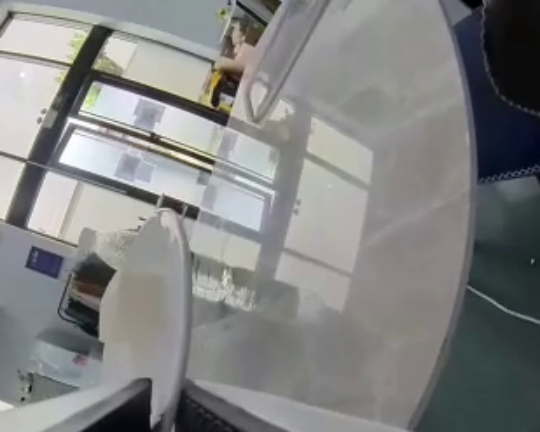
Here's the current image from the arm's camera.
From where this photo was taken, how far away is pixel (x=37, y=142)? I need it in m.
2.795 meters
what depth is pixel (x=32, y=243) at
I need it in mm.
2420 millimeters
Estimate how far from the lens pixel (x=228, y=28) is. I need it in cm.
369.1 centimeters
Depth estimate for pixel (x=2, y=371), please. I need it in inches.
76.1 inches
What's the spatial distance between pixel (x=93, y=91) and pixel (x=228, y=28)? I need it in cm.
225.3 centimeters
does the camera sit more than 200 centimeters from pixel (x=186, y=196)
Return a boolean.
true
